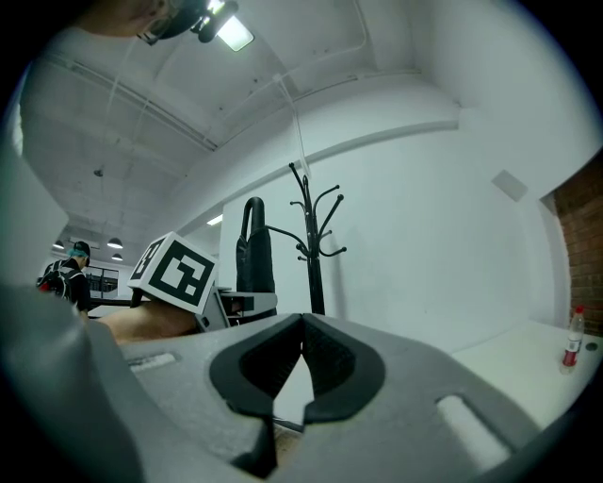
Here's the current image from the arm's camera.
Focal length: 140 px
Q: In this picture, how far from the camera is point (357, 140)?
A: The distance between the lens and point (357, 140) is 0.90 m.
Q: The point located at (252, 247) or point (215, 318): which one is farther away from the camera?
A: Out of the point located at (252, 247) and point (215, 318), the one further from the camera is the point located at (252, 247).
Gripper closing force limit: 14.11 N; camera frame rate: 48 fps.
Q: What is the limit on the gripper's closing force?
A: The closing force limit is 14.11 N.
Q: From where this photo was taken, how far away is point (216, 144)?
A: From the lens, point (216, 144) is about 2.02 m away.
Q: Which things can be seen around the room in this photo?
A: There is a coat stand, a plastic bottle, a cube with printed markers, ceiling lights and a person wearing a cap.
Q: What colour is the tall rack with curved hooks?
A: The rack is black.
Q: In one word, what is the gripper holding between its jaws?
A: Nothing
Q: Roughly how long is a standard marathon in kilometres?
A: About 42 kilometres
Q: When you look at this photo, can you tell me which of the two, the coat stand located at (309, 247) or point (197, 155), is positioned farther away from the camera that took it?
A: Checking the coat stand located at (309, 247) against point (197, 155), the farther from the camera turns out to be point (197, 155).
